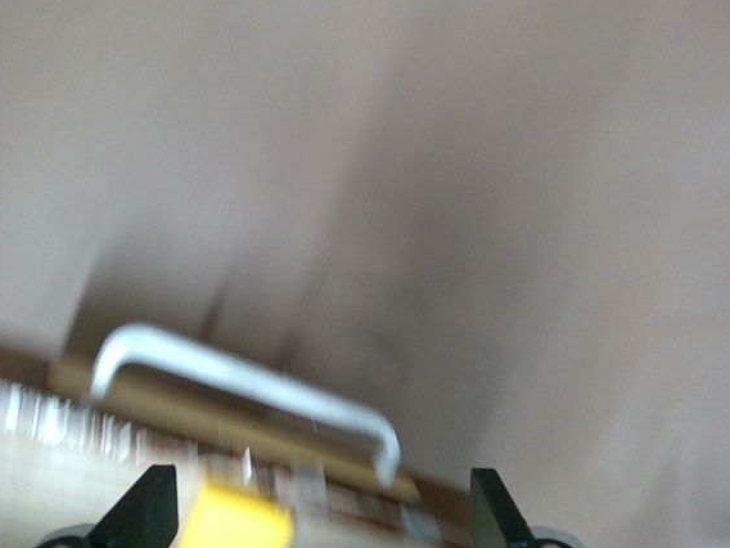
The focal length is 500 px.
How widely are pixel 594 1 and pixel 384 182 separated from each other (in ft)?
0.79

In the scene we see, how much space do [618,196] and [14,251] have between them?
0.51 meters

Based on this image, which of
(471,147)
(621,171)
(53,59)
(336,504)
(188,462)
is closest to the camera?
(188,462)

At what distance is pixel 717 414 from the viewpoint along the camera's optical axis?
1.662ft

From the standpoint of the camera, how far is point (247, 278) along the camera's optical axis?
400 mm

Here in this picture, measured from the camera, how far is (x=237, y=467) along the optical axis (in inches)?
10.30

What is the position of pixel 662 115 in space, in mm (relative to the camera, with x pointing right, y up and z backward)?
(272, 145, -461)

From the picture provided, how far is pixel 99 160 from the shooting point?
369mm

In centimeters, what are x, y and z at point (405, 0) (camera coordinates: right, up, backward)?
(3.2, 21.8, -40.3)

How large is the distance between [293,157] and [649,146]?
32.5cm

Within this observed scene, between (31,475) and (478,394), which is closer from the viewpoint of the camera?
(31,475)

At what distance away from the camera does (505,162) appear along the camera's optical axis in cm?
43.5

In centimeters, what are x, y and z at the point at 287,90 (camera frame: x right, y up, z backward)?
(-6.1, 14.3, -39.2)

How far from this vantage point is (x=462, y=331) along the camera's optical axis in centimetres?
44.2

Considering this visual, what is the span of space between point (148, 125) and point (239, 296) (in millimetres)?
146

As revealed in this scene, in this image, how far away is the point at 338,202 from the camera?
16.10 inches

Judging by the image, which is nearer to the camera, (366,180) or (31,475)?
(31,475)

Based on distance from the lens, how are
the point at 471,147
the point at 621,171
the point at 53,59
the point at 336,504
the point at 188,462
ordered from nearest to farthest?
the point at 188,462 → the point at 336,504 → the point at 53,59 → the point at 471,147 → the point at 621,171

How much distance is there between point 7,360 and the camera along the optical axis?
27.3 centimetres

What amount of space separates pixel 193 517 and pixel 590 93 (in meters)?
0.45

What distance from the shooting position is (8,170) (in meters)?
0.36

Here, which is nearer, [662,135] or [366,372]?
[366,372]

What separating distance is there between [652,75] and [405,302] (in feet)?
0.99
